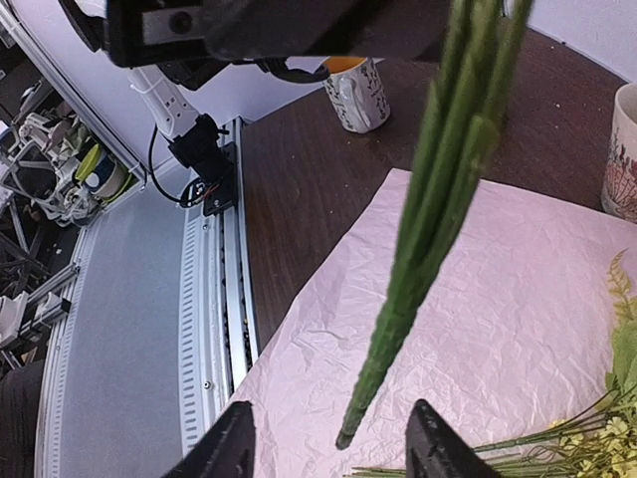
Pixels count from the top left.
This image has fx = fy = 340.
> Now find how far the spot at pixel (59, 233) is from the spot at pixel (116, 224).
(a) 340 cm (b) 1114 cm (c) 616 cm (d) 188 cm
(a)
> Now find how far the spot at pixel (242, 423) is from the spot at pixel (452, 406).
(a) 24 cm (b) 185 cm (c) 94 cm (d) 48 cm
(a)
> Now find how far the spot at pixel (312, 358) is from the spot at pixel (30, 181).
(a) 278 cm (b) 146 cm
(a)
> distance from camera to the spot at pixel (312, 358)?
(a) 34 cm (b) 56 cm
(a)
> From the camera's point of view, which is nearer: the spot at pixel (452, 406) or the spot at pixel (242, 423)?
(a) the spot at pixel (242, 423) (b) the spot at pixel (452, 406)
(a)
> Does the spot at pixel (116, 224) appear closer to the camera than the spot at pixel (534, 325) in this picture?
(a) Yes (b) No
(b)
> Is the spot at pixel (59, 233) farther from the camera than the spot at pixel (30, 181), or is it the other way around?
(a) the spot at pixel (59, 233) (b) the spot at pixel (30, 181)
(a)
